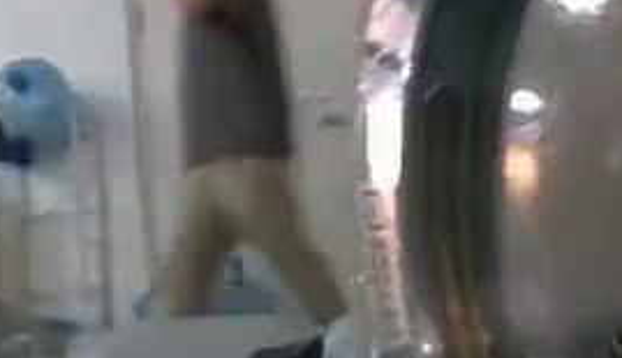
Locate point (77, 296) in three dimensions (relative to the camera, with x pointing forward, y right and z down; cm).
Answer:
(382.3, -107.5, 55.4)

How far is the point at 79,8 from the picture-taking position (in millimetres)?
4077

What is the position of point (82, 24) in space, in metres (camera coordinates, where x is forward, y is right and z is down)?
(4.074, -1.127, -0.779)

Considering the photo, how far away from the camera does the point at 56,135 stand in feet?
11.770

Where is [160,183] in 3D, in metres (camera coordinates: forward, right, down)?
(4.052, -0.739, 0.023)

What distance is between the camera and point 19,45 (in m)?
4.052

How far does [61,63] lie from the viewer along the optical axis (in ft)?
13.302

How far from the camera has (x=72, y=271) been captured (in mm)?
3834

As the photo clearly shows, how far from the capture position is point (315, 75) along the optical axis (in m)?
4.159

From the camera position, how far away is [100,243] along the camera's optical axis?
3.918 meters

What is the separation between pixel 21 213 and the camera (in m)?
3.783

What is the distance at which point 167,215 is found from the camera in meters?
4.048
